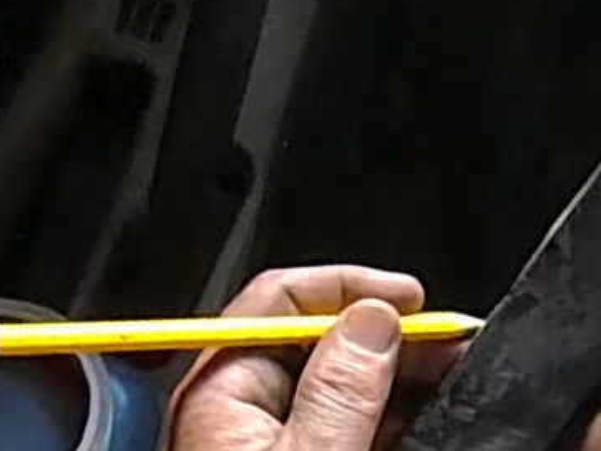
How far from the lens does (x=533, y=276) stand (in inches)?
12.17

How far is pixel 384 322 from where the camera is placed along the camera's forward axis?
0.972ft

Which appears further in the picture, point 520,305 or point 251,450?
point 520,305

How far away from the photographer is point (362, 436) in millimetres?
282

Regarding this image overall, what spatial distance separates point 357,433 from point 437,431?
49 mm

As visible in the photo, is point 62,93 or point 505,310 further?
point 62,93

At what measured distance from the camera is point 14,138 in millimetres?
508

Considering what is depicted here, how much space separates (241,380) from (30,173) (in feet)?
0.86

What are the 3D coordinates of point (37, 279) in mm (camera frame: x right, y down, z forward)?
(-133, 27, 515)

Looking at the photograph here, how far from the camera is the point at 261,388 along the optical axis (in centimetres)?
29.2

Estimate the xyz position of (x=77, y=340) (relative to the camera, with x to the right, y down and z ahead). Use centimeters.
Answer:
(-6.0, 3.1, 27.5)

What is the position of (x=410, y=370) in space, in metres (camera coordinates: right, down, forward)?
(0.035, 0.047, 0.327)

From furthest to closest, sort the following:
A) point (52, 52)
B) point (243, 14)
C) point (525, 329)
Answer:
point (52, 52) > point (243, 14) > point (525, 329)

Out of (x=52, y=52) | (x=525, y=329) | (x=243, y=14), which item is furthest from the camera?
(x=52, y=52)

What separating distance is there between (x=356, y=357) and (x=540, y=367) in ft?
0.20

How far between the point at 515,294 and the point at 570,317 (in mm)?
18

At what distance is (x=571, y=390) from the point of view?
0.31 m

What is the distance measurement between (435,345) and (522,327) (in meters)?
0.03

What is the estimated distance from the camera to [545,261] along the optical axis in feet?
1.01

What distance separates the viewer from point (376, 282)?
31.4 centimetres

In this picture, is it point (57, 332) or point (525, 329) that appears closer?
point (57, 332)

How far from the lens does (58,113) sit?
0.53m

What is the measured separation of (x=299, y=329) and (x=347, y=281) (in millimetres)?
23
